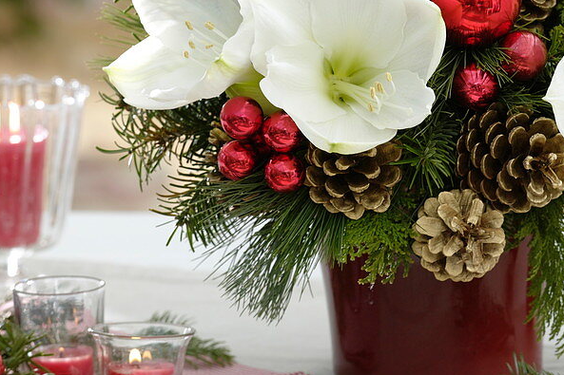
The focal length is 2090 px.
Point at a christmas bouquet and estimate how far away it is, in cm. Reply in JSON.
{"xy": [437, 42], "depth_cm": 128.9}
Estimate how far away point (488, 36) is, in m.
1.321
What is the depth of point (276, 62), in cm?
127.5
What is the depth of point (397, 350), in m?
1.405
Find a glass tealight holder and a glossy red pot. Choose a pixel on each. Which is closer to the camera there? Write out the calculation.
Glass tealight holder: at (3, 165), depth ~ 163.1 cm
Glossy red pot: at (432, 328), depth ~ 139.4 cm
Comparison: 139.4 < 163.1
Closer to the camera: glossy red pot
